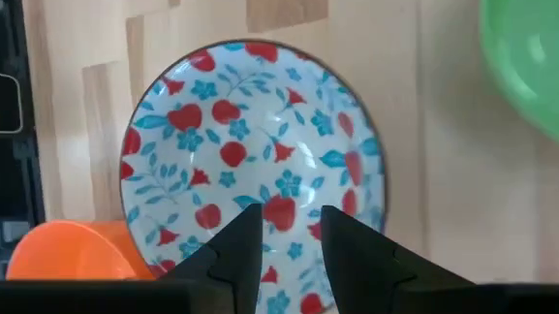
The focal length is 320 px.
For a student exercise: find the displacement, in the gripper frame, from the fingertips to the top green bowl seen at (524, 11). [inches] Round it.
=> right: 4 inches / up: 3 inches / forward: 2 inches
In the wrist camera image, what side-to-side and up-down translation aligns the tool tip with the orange bowl seen at (70, 249) in inches? Round it.
=> left: 6 inches / down: 3 inches
Tell me how much farther the gripper must advance to line up with the orange bowl seen at (70, 249). [inches] Round it.
=> 3 inches
